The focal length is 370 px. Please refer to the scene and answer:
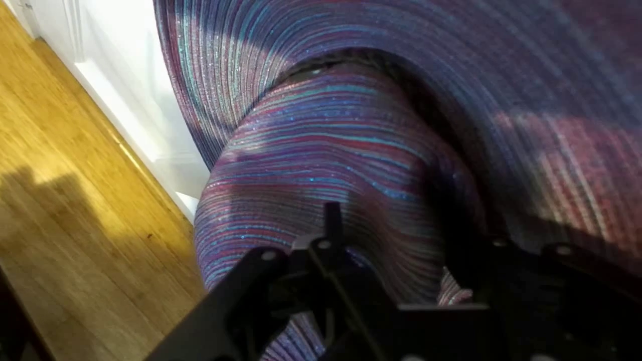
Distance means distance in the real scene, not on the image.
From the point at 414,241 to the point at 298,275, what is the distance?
42 millimetres

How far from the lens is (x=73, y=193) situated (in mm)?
1124

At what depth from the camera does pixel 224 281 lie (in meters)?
0.105

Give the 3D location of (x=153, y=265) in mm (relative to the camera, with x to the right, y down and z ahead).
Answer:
(-591, 285, 1274)

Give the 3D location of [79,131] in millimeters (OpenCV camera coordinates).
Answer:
(-746, -157, 1121)

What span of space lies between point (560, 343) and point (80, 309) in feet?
4.619

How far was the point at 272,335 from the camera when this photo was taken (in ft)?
0.381

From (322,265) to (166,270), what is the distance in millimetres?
1344

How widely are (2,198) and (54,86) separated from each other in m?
0.347

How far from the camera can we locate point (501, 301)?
0.090 m

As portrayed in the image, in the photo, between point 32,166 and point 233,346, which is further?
point 32,166

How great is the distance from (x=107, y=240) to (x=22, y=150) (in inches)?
13.76

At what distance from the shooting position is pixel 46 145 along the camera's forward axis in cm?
107.7

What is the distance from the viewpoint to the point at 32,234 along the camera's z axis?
3.524 ft

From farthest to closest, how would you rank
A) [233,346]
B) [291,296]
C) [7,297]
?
[7,297] → [291,296] → [233,346]

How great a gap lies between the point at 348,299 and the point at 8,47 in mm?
1332

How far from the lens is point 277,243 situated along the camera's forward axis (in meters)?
0.140

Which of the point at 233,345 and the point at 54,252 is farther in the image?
the point at 54,252

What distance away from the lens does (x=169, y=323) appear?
4.316ft

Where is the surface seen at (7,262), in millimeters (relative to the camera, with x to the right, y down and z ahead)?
(-901, 227, 1047)

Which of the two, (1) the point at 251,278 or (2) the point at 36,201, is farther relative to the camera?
(2) the point at 36,201

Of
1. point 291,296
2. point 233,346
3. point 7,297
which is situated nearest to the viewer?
point 233,346

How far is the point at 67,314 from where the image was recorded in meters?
1.142
